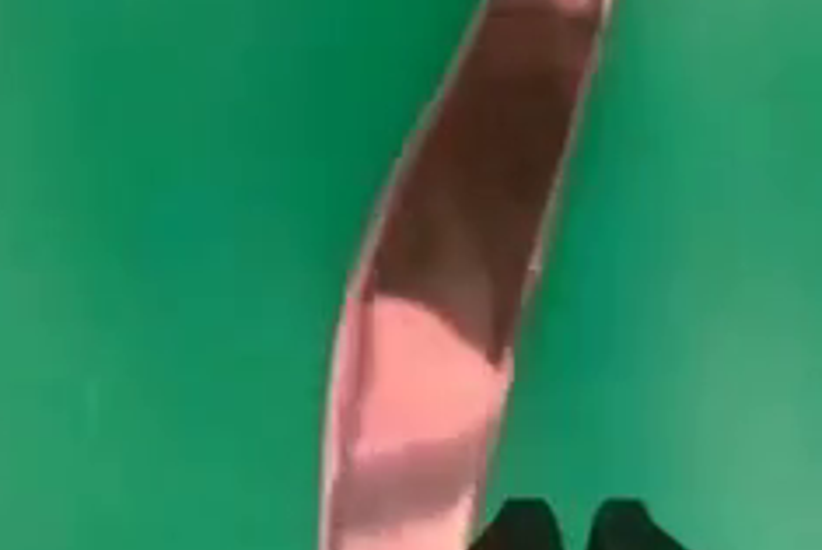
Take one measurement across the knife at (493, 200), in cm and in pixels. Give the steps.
Actual span ≈ 1.7 cm
Opposite edges: (393, 174), (549, 216)
Apparent span = √((549 - 393)² + (216 - 174)²) = 162 px
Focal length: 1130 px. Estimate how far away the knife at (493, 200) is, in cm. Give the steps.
Depth = focal length · actual span / apparent span = 1130 · 1.7 / 162 = 11.9 cm
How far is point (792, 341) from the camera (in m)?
0.130
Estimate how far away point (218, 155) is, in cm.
12.1
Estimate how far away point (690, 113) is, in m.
0.119
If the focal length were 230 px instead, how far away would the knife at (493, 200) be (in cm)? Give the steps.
Depth = focal length · actual span / apparent span = 230 · 1.7 / 162 = 2.4 cm
